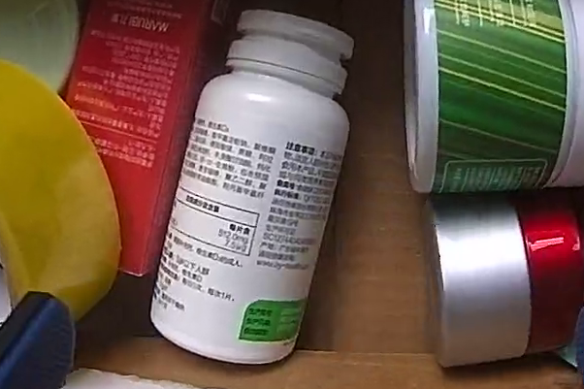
Guess how far the red carton seen at (160,17) is from the lens. Use meters. 0.178
What width must the gripper clear to close on the white bottle seen at (268,136)? Use meters. 0.045
What is the length of the white bottle seen at (268,136) at its widest or tallest, whichever is longer? Use meters. 0.104
Estimate the distance from the camera to the white bottle seen at (268,136). Use meters. 0.166
